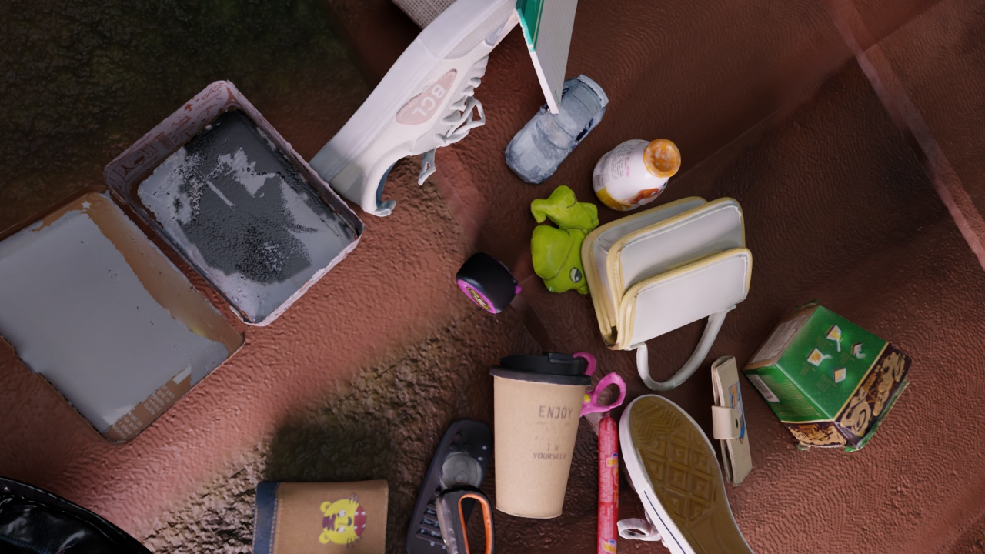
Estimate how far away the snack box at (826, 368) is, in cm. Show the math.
Opposite edges: (764, 341), (882, 422)
Actual size across the line of sight ≈ 14.3 cm
Size in pixels = √((882 − 764)² + (422 − 341)²) = 143 px
Focal length ≈ 710 px
Depth = focal length × actual size / size in pixels = 710 × 14.3 / 143 = 71.0 cm
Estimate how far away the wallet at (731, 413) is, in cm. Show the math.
Opposite edges: (717, 358), (737, 486)
Actual size across the line of sight ≈ 12.7 cm
Size in pixels = √((737 − 717)² + (486 − 358)²) = 130 px
Depth = focal length × actual size / size in pixels = 710 × 12.7 / 130 = 69.4 cm
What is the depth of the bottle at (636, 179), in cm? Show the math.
Opposite edges: (593, 169), (679, 169)
Actual size across the line of sight ≈ 8.2 cm
Size in pixels = 679 − 593 = 86 px
Depth = focal length × actual size / size in pixels = 710 × 8.2 / 86 = 67.7 cm
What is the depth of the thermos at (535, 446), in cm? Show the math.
Opposite edges: (543, 353), (543, 518)
Actual size across the line of sight ≈ 14.9 cm
Size in pixels = 518 − 353 = 165 px
Depth = focal length × actual size / size in pixels = 710 × 14.9 / 165 = 64.1 cm
